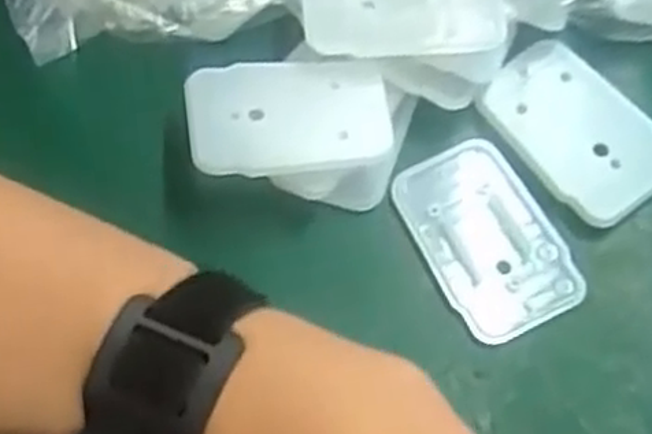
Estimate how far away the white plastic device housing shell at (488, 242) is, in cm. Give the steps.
Edge pixels: (439, 154), (535, 330)
Actual size ≈ 7.0 cm
Apparent size = √((535 − 439)² + (330 − 154)²) = 200 px
Focal length ≈ 960 px
Depth = focal length × actual size ÷ apparent size = 960 × 7.0 ÷ 200 = 33.6 cm
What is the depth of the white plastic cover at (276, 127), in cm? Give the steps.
Edge pixels: (186, 123), (391, 117)
Actual size ≈ 7.0 cm
Apparent size = √((391 − 186)² + (123 − 117)²) = 205 px
Depth = focal length × actual size ÷ apparent size = 960 × 7.0 ÷ 205 = 32.8 cm
